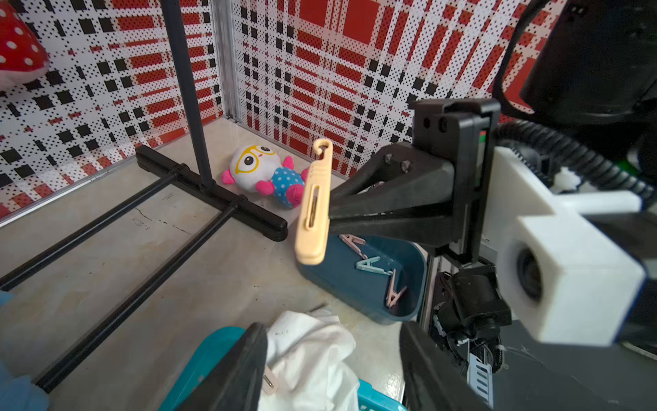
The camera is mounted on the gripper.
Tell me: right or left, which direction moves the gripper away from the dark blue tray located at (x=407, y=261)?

Left.

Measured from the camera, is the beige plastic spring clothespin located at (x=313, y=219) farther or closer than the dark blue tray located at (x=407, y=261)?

Closer.

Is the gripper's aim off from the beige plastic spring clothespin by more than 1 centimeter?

Yes.

